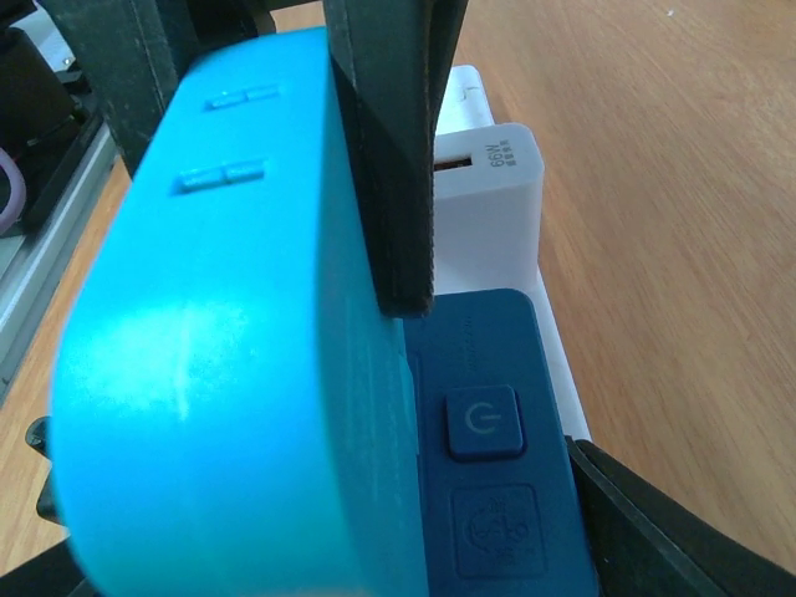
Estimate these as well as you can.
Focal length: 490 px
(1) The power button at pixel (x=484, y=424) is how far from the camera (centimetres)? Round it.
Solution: roughly 8cm
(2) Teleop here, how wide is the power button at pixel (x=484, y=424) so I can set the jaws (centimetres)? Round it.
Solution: roughly 1cm
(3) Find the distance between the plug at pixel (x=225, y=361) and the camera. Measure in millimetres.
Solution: roughly 30mm
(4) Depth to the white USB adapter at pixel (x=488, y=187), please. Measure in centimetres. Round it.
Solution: roughly 13cm
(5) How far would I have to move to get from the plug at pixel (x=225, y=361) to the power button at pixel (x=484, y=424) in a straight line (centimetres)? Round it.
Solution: roughly 6cm
